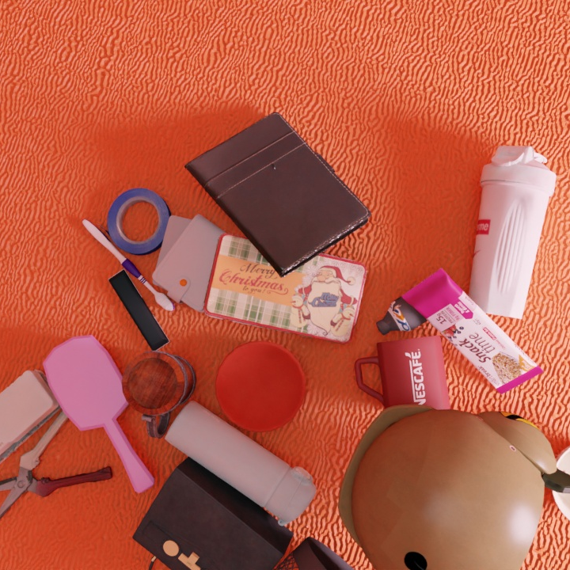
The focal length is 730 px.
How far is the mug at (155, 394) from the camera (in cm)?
96.0
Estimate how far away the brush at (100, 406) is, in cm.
99.1
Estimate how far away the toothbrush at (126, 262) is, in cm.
102.9
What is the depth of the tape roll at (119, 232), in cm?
103.3
